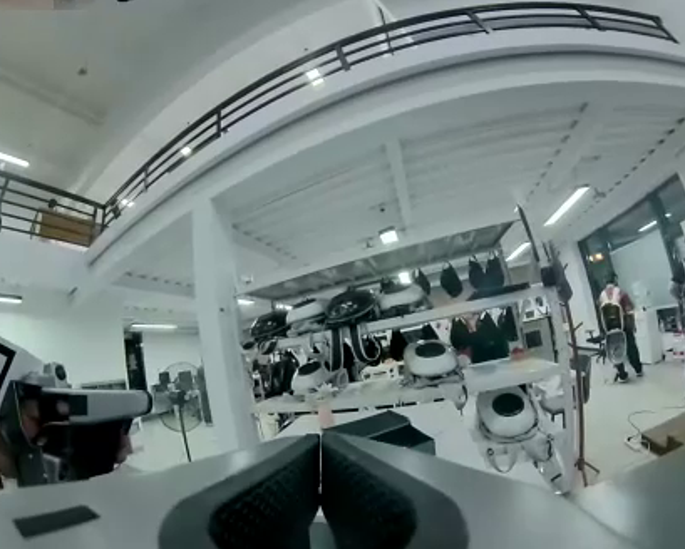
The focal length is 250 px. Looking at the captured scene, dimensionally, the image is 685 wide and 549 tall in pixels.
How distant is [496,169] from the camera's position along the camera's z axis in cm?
263.8

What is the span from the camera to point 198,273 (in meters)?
1.744

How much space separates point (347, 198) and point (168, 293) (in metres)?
3.379

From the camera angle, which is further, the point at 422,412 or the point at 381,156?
the point at 381,156

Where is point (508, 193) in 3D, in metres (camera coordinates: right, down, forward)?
(2.248, -1.159, 3.158)

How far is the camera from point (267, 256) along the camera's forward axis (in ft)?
11.598

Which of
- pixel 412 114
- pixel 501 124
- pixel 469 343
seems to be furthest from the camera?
pixel 501 124

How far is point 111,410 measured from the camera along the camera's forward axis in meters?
0.144

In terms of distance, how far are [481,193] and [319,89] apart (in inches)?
96.43

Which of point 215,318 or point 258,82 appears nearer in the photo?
point 215,318

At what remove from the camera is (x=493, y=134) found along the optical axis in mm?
2083

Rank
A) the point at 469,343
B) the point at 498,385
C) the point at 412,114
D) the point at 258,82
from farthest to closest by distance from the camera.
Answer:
1. the point at 258,82
2. the point at 469,343
3. the point at 412,114
4. the point at 498,385

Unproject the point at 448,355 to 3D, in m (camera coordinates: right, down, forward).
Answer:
(0.588, 0.433, 1.300)

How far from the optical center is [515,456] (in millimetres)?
953

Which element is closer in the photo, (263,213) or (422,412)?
(422,412)

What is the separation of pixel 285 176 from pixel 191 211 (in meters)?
0.862

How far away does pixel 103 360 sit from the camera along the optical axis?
3257 millimetres

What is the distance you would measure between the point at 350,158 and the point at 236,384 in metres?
2.047

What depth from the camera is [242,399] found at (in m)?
1.522

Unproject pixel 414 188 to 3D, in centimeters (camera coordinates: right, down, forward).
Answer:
(81.6, -98.9, 284.3)

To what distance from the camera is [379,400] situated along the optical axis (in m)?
1.260

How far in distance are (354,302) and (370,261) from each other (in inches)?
12.89

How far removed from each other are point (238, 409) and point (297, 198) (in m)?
2.067
